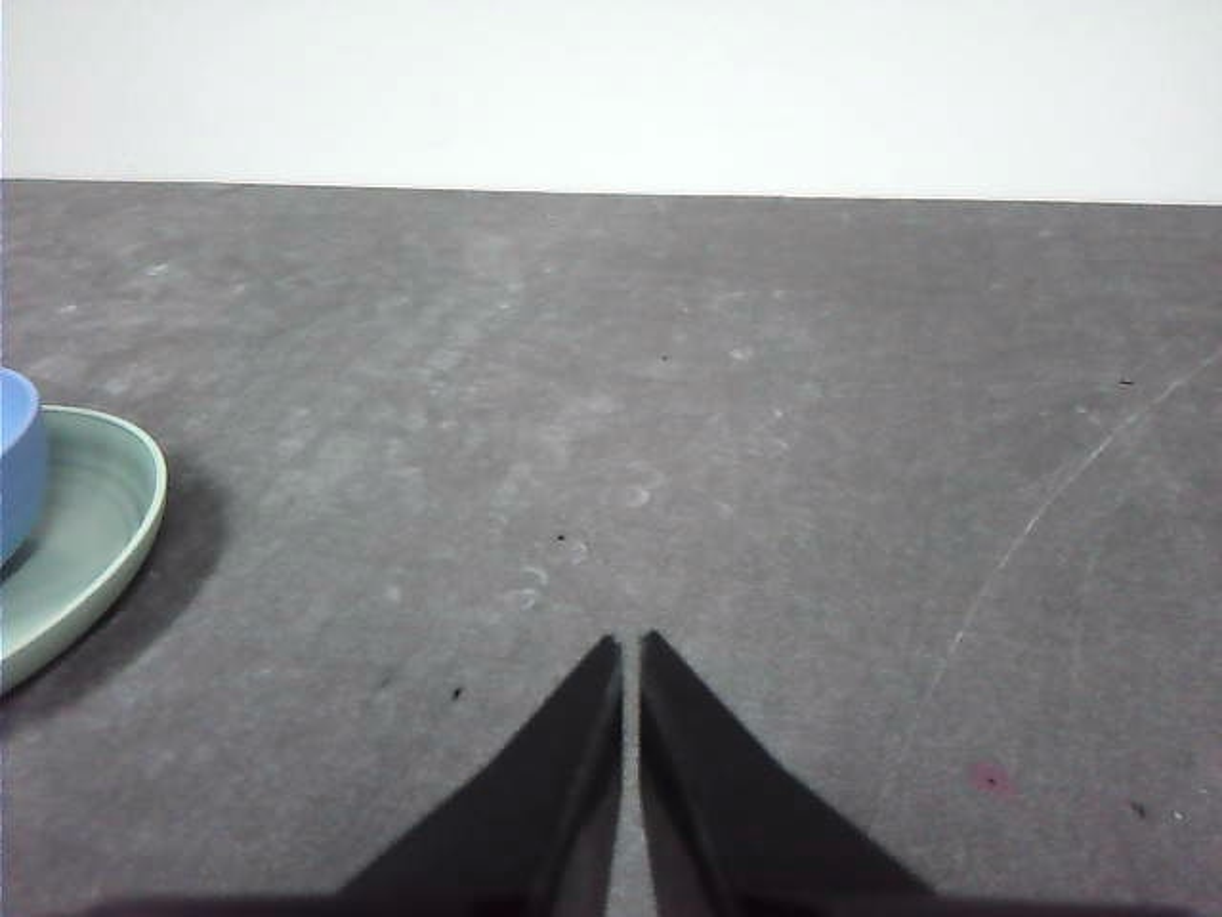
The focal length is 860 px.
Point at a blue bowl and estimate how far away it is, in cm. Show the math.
Position in the image: (23, 463)
Endpoints: (23, 377), (23, 541)
Apparent size = 541 − 377 = 164 px
Real size ≈ 6.2 cm
Distance = focal length × real size ÷ apparent size = 860 × 6.2 ÷ 164 = 32.5 cm
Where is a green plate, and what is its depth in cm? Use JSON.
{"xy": [96, 533], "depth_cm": 33.6}
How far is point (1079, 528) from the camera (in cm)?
33.2
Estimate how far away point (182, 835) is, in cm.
23.3
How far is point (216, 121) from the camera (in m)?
0.737
